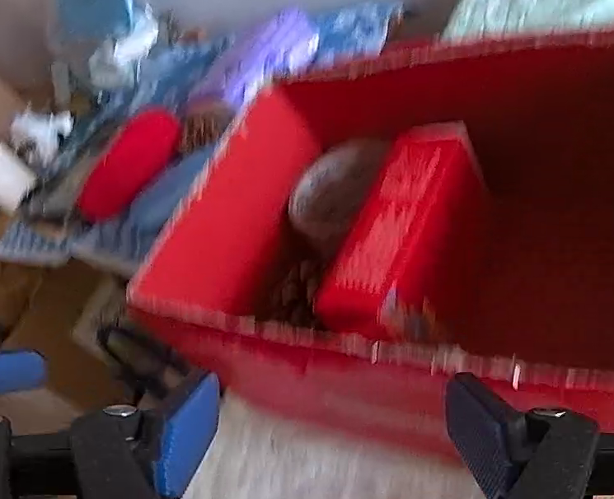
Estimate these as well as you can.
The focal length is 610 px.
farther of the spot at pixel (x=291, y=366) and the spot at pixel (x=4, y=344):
the spot at pixel (x=4, y=344)
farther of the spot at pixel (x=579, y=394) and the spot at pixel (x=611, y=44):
the spot at pixel (x=611, y=44)
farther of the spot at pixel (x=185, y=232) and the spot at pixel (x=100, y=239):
the spot at pixel (x=100, y=239)
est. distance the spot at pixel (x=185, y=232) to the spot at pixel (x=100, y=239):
38 cm
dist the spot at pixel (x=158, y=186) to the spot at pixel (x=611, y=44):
49 cm
